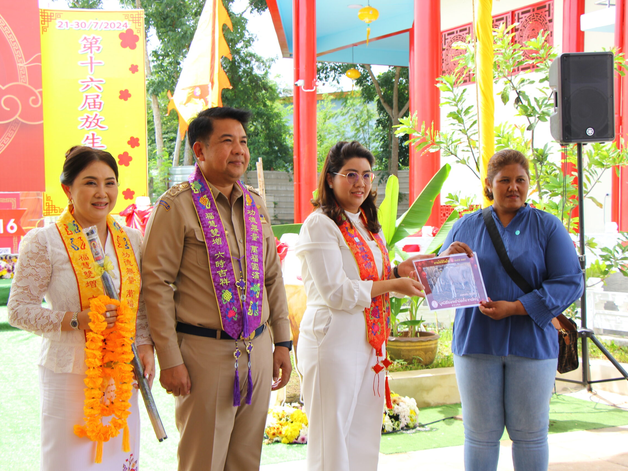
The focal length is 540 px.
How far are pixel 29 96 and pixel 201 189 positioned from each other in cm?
809

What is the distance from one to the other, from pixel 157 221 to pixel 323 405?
1.04m

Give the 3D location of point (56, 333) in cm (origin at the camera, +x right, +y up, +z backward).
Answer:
(-85, -33, -177)

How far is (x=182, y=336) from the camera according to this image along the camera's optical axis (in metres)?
1.90

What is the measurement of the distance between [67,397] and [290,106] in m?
28.8

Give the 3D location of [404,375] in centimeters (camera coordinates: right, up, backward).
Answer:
(72, -111, -432)

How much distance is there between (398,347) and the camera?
181 inches

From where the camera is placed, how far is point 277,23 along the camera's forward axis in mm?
13078

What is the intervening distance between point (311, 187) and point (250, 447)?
739 cm

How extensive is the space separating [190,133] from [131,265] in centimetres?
54

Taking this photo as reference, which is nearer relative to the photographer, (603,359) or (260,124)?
(603,359)

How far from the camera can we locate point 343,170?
2.33m

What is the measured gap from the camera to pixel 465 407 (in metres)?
2.38

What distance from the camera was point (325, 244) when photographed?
88.9 inches

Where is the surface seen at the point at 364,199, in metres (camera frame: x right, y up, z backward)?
(0.22, 0.16, -2.41)

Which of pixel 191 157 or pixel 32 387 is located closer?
pixel 32 387

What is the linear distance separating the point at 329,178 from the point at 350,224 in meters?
0.23

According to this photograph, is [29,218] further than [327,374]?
Yes

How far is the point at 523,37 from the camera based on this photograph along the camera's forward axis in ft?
33.5

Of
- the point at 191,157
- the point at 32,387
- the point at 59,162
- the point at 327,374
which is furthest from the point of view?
the point at 191,157

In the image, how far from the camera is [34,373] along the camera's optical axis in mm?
5013

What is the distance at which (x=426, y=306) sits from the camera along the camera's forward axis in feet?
21.0

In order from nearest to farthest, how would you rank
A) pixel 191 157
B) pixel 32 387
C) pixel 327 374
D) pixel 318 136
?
1. pixel 327 374
2. pixel 32 387
3. pixel 191 157
4. pixel 318 136
